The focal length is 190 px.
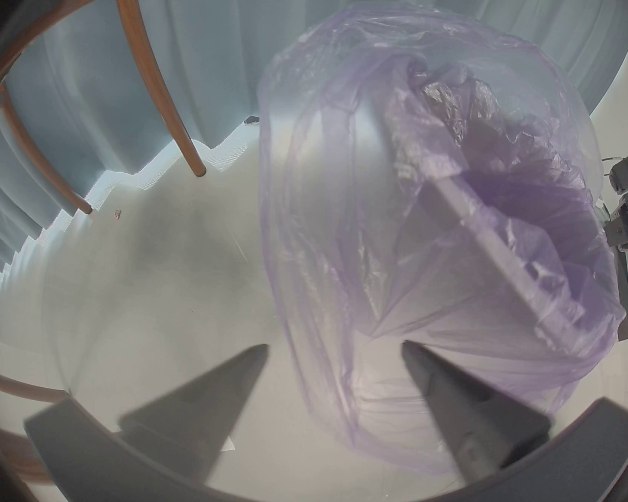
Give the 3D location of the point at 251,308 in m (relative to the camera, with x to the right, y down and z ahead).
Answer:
(-0.088, 0.081, 0.264)

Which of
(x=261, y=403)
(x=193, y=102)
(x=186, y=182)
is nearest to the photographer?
(x=261, y=403)

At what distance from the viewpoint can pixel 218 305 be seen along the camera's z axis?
263 mm

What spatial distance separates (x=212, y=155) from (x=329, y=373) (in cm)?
48.3

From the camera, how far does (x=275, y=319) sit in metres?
0.259

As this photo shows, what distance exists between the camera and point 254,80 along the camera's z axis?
32.0 centimetres

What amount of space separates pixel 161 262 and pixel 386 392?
0.406 metres

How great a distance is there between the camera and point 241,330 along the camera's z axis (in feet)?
0.823

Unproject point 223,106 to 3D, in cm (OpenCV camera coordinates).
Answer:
(-18.6, -28.5, 31.2)

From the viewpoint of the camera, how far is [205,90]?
25.9 cm

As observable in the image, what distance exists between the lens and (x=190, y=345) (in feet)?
0.776

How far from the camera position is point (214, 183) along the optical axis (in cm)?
35.7

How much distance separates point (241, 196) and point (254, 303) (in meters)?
0.198

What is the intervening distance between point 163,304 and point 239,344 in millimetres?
141

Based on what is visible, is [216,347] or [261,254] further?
[261,254]

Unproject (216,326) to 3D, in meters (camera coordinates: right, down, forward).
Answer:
(-0.140, 0.106, 0.251)

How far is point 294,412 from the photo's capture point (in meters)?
0.208

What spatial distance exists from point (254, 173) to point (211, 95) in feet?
0.579

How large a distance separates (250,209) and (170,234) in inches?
6.16

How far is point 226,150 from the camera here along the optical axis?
400mm

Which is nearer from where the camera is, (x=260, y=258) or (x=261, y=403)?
(x=261, y=403)

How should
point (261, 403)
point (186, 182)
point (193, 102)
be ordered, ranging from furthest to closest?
point (186, 182) > point (193, 102) > point (261, 403)

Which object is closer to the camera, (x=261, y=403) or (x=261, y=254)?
(x=261, y=403)
